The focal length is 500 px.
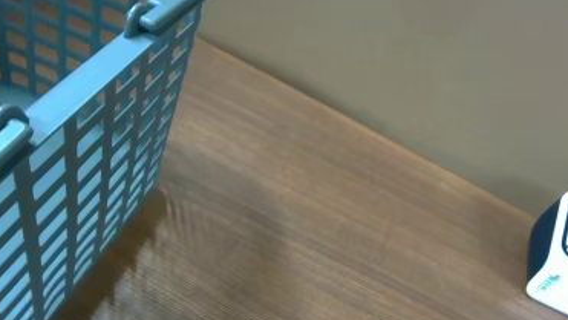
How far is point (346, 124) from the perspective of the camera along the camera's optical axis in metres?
0.70

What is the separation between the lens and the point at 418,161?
0.69m

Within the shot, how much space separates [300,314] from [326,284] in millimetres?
49

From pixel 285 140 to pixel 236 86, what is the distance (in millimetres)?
113

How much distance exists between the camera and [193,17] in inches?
14.16

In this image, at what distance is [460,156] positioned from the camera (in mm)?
689

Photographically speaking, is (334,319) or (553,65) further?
(553,65)

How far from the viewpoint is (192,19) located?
1.177 ft

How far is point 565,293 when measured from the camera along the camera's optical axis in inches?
21.40

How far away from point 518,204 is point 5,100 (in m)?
0.66

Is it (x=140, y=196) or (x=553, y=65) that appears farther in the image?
(x=553, y=65)

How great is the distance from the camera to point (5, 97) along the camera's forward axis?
0.53 m

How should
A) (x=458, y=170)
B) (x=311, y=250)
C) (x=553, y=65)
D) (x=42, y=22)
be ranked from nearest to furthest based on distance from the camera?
(x=42, y=22)
(x=311, y=250)
(x=553, y=65)
(x=458, y=170)

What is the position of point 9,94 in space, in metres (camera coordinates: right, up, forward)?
(-0.290, 0.069, 0.536)

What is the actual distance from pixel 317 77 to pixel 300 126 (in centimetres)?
9.1

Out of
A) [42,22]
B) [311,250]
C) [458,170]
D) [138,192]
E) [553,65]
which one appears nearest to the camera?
[138,192]

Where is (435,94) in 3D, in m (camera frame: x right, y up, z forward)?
(0.199, 0.086, 0.655)

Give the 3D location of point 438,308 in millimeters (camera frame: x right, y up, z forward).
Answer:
(168, -161, 523)

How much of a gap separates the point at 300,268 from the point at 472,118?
315 millimetres

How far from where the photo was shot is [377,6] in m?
0.63

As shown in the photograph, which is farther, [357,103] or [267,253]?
[357,103]

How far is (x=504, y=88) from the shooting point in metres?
0.61

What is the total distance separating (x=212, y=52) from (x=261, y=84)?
0.295 ft
